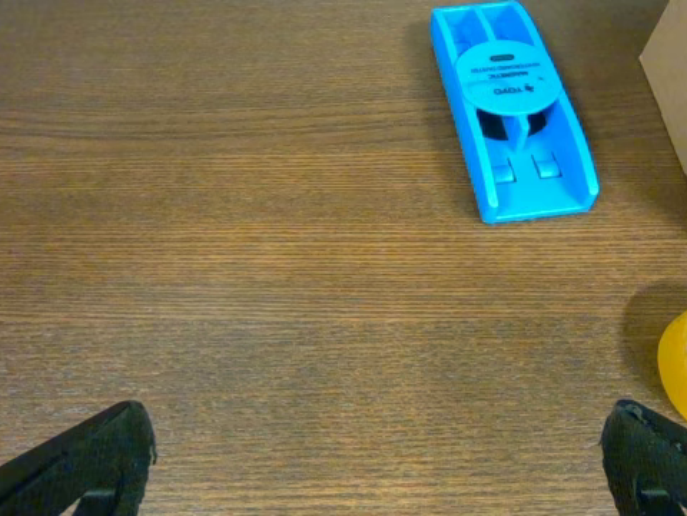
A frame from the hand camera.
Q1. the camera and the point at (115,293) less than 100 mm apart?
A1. No.

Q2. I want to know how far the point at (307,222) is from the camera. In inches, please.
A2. 9.0 in, roughly.

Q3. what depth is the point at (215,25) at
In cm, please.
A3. 31.4 cm.

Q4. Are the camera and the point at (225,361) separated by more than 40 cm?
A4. No.

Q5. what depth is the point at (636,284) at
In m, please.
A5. 0.194 m from the camera.

